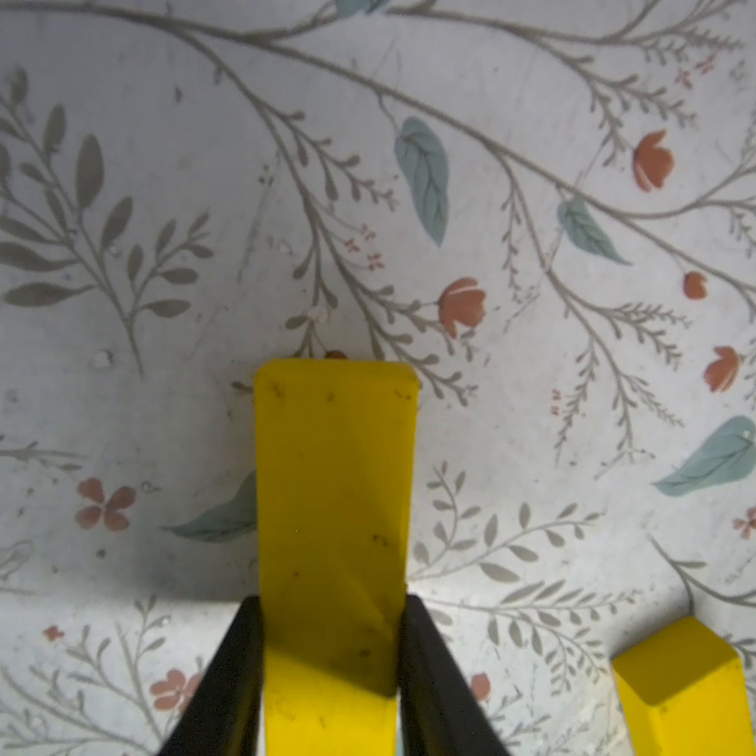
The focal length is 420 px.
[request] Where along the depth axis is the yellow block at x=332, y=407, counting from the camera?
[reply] I'd estimate 7.5 cm.
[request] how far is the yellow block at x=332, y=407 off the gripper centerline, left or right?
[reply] For the yellow block at x=332, y=407: 0.1 cm to the right.
